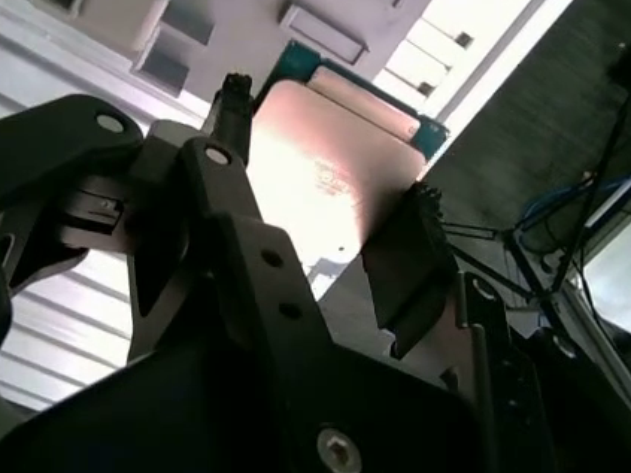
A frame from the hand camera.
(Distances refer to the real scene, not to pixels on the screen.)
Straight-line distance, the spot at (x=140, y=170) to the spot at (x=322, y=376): 5.2 centimeters.
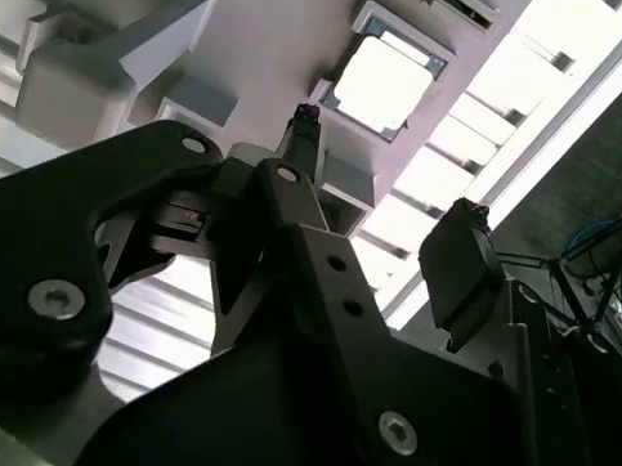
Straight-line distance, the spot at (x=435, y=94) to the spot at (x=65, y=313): 25.7 centimeters.
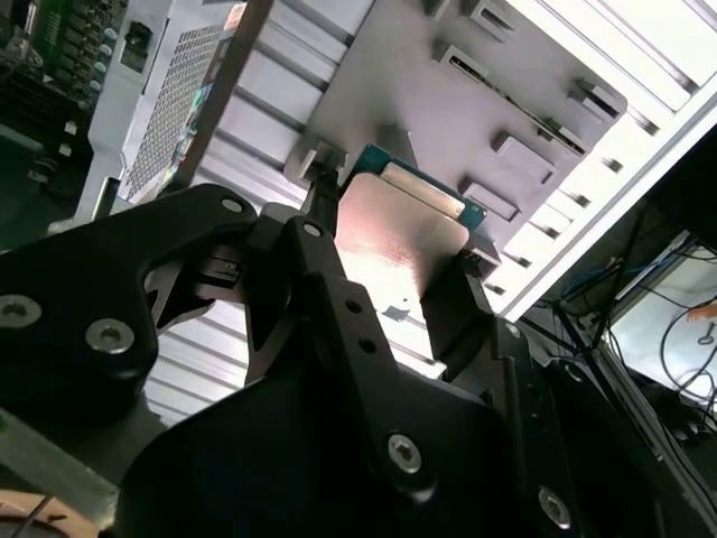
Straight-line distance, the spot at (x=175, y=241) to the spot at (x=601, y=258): 156.6 centimeters.
